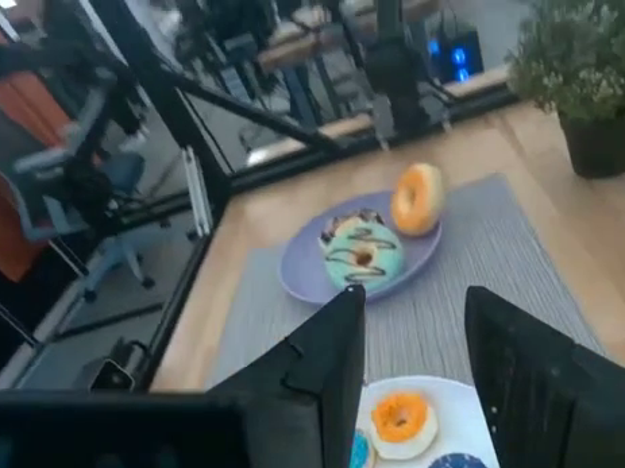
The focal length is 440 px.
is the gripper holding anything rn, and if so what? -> nothing, the jaws are open and empty
Let me know the depth of the green donut @ (359, 256). (Unit: metres) A rough figure will do. Use a full sentence. -> Along the camera's viewing axis, the green donut @ (359, 256) is 0.46 metres out.
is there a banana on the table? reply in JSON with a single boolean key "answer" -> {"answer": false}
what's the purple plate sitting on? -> The purple plate is on a grey placemat.
What distance is the orange-topped donut @ (416, 198) from the camera at in metres? A rough figure will do. Use a full sentence. -> In camera coordinates, the orange-topped donut @ (416, 198) has a depth of 0.50 metres.
Not the length, the width: how wide is the orange-topped donut @ (416, 198) in metres? A rough figure will do. Tell me briefly. -> Width-wise, the orange-topped donut @ (416, 198) comes in at 0.06 metres.
